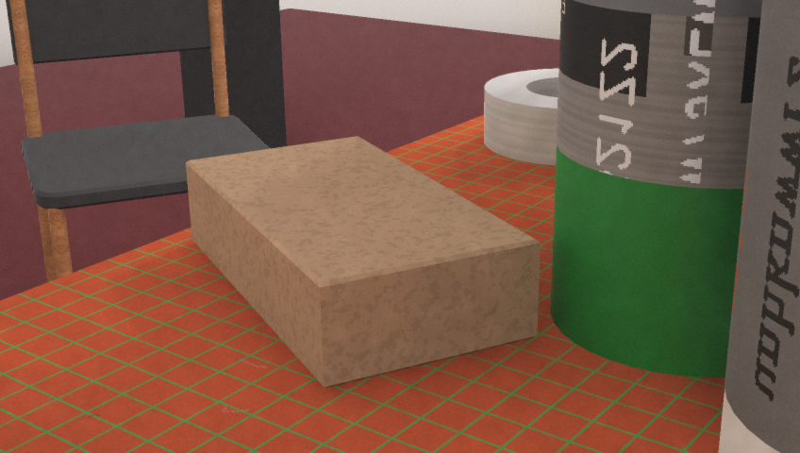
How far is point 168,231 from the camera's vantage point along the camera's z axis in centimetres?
299.9

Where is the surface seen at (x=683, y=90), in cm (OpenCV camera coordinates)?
(5.2, -2.5, 20.4)

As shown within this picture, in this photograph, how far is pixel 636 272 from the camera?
220mm

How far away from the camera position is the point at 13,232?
118.47 inches

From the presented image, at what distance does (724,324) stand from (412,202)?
0.08 m

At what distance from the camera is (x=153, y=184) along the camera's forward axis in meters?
1.92

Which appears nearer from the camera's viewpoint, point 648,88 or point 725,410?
point 725,410

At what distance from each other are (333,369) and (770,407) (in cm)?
8.6

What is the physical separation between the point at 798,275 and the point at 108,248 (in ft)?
9.34

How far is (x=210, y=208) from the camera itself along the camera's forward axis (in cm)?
27.5

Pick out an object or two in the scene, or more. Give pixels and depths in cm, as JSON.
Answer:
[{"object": "box", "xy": [362, 257], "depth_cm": 22.4}]

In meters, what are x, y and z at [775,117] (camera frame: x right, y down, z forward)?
(0.054, -0.016, 0.159)

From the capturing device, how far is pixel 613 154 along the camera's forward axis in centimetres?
21.6

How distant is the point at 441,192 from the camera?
26.2 centimetres

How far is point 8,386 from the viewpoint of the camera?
22.3 centimetres

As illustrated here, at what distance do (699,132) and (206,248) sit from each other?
0.442ft

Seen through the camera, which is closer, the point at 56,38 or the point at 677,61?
the point at 677,61
